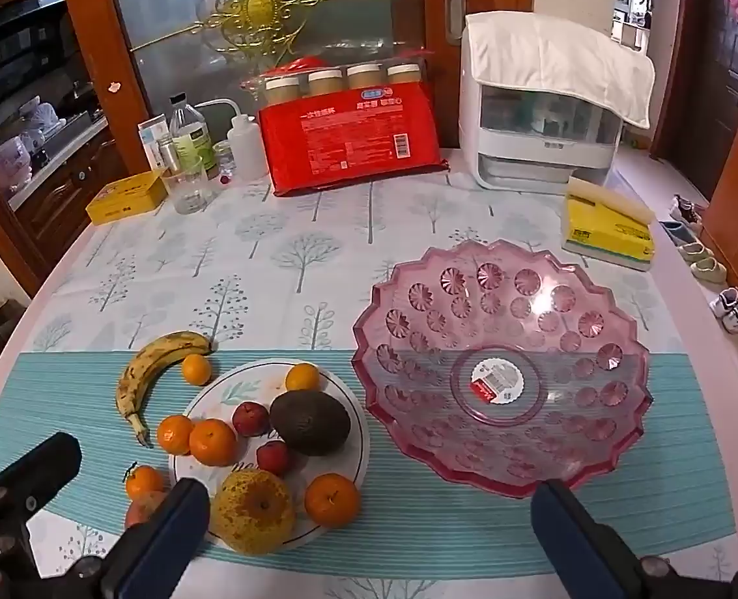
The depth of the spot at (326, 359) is 41 cm.
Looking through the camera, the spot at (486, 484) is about 24 cm away.
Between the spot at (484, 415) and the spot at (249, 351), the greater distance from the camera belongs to the spot at (249, 351).
